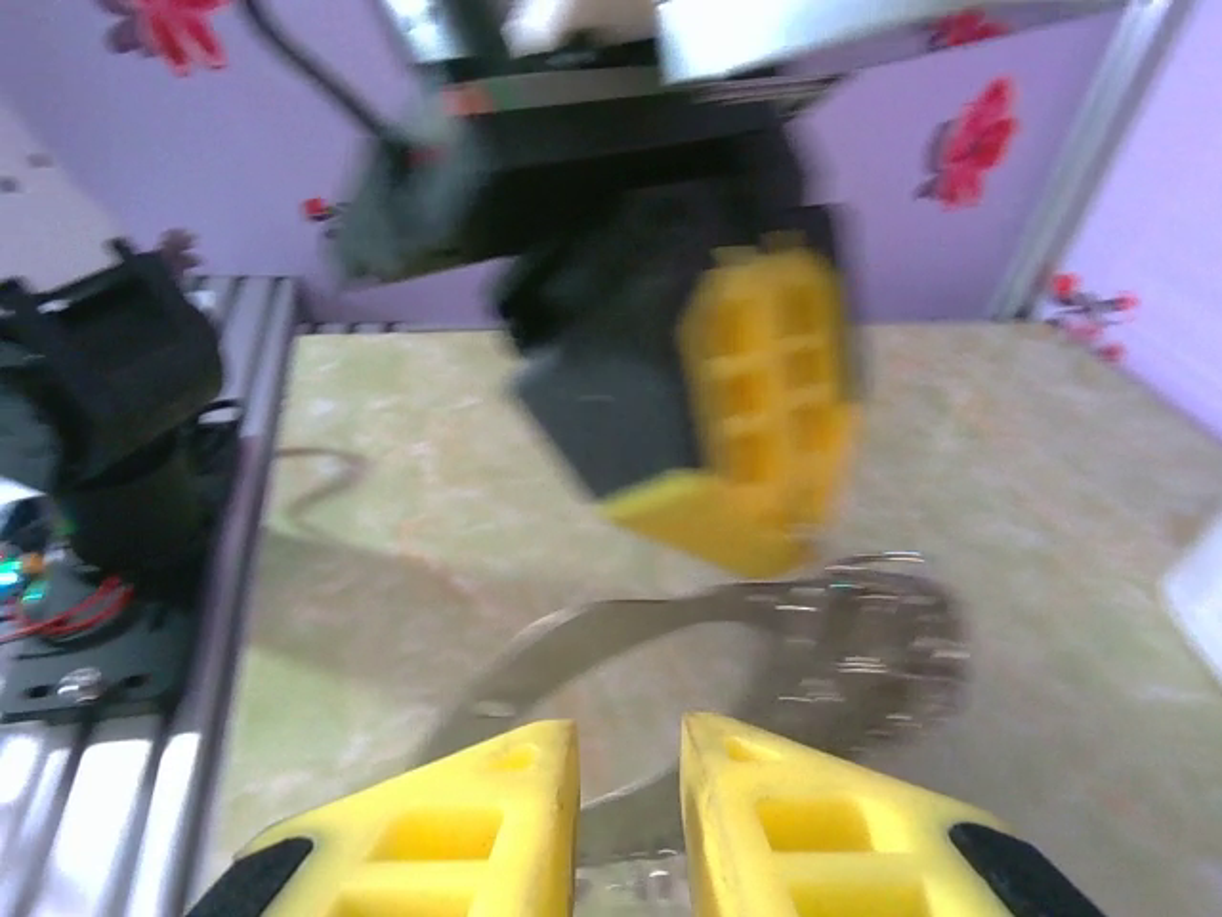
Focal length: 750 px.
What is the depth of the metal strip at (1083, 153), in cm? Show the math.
Physical size ≈ 4.5 cm
Edges: (1066, 145), (1109, 167)
Size in pixels = √((1109 - 1066)² + (167 - 145)²) = 48 px
Depth = focal length · physical size / size in pixels = 750 · 4.5 / 48 = 70.3 cm
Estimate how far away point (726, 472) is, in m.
0.132
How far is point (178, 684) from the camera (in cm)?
32.0
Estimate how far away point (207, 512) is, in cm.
38.8
